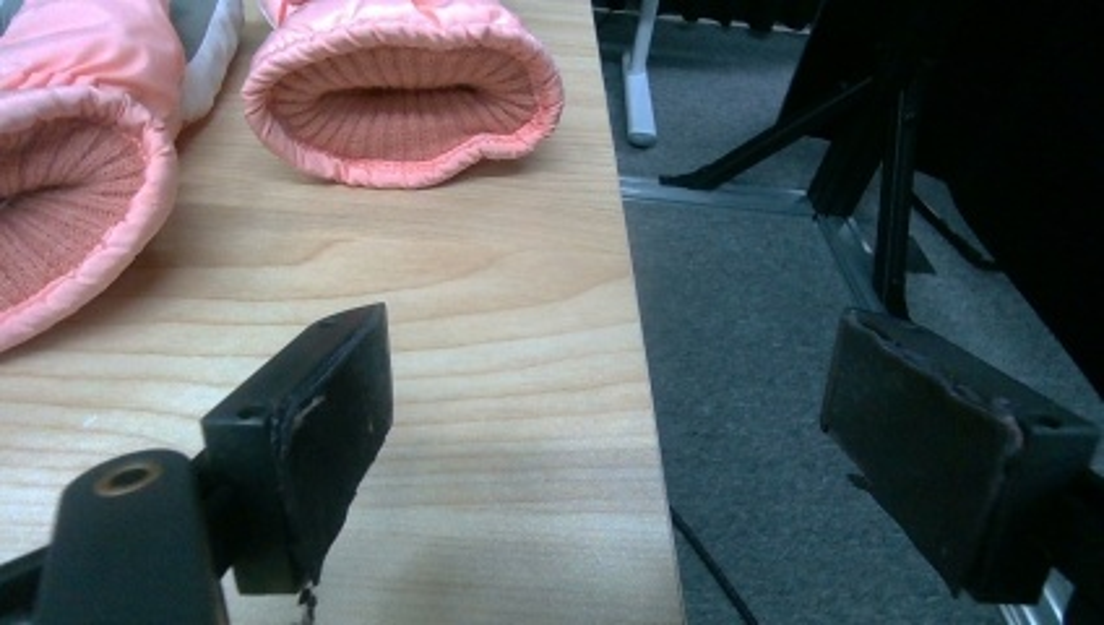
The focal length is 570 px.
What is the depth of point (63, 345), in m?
0.14
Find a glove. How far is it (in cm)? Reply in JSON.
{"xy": [399, 89], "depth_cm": 18.5}
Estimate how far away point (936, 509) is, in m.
0.07
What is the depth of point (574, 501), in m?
0.12
